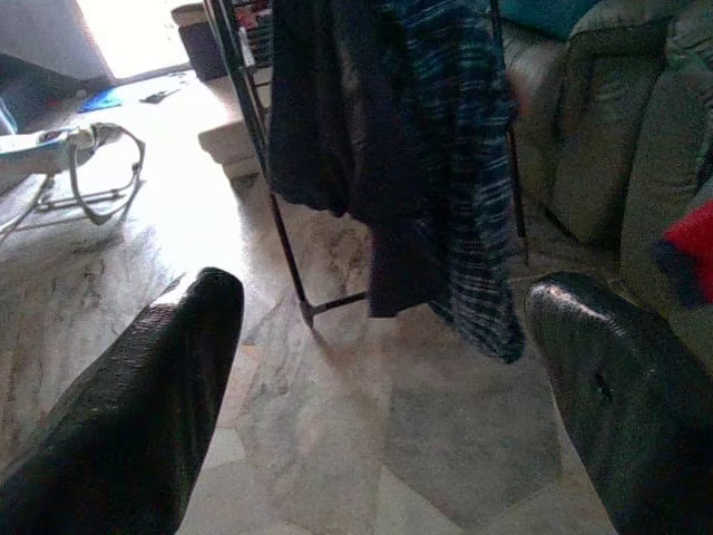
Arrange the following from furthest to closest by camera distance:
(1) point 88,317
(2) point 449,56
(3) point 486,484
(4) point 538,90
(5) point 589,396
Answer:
(1) point 88,317, (4) point 538,90, (3) point 486,484, (2) point 449,56, (5) point 589,396

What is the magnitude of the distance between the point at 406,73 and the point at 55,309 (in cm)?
114.7

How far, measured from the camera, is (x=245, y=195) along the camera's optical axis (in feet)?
4.543

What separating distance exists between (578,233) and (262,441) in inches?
30.15

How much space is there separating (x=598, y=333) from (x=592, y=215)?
0.938 metres

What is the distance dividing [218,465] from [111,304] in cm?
56.0

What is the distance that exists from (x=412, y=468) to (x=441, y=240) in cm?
45.8

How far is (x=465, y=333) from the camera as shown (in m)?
0.460

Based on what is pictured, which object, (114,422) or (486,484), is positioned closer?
(114,422)

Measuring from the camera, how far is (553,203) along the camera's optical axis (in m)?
1.029

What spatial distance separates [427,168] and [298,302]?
681 millimetres

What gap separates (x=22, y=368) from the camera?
98.8 centimetres

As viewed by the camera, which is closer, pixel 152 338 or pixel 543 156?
pixel 152 338

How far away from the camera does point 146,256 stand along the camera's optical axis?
1227 mm

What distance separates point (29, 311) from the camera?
113.0cm

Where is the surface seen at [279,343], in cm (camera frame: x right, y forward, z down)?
(-17.5, 93.8, 15.2)

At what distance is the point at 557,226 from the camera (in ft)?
3.478

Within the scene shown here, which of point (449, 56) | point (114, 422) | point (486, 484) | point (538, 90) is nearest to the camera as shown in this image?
point (114, 422)

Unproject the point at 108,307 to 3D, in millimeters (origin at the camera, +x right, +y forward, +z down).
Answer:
(-628, 1096, 88)

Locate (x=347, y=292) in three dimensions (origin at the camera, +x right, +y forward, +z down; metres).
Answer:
(-0.036, 1.027, 0.049)

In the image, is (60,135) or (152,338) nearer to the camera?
(152,338)

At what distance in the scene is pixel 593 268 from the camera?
947 mm

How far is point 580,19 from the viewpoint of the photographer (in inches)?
30.26
